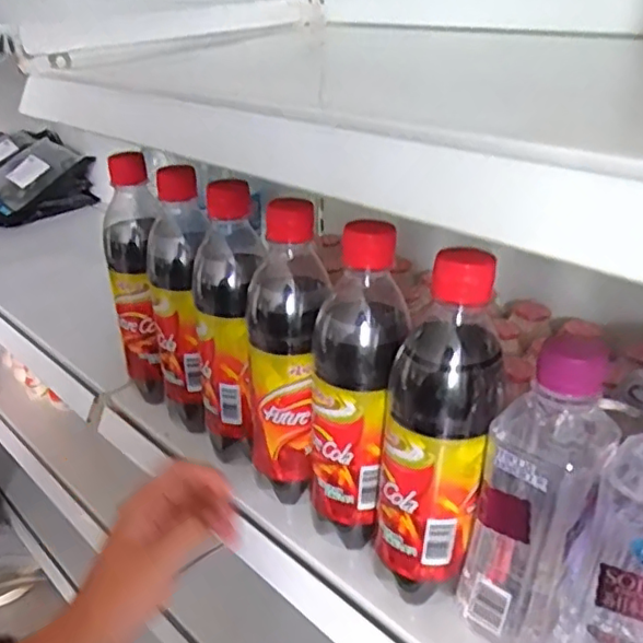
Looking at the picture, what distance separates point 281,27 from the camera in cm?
65.6

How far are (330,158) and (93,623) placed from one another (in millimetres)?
272

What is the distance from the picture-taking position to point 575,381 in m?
0.325

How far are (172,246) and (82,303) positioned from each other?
2.636 ft

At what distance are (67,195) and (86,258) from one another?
0.404 feet

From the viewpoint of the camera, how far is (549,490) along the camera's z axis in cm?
33.3

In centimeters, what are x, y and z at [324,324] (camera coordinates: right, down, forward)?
(0.1, 0.2, 41.1)

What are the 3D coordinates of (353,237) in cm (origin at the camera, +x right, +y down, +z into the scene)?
(1.8, -4.7, 38.2)

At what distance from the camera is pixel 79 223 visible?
3.689ft

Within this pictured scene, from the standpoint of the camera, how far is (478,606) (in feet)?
1.286

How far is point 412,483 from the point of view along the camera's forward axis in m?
0.377

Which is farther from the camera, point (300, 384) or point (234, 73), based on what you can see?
point (234, 73)

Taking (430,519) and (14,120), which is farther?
(14,120)

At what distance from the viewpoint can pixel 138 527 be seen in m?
0.363

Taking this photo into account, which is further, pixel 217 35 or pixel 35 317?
pixel 35 317

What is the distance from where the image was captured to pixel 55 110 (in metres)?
0.528

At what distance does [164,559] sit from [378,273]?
0.672 ft

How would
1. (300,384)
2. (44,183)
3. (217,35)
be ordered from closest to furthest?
(300,384)
(217,35)
(44,183)

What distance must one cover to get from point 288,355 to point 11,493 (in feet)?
3.769

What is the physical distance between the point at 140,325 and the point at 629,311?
408 mm

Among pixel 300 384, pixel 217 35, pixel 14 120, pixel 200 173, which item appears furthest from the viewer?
pixel 14 120

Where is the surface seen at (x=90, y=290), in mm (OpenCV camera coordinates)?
(-443, -60, 1232)

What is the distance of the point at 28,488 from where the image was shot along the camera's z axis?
1.325 m
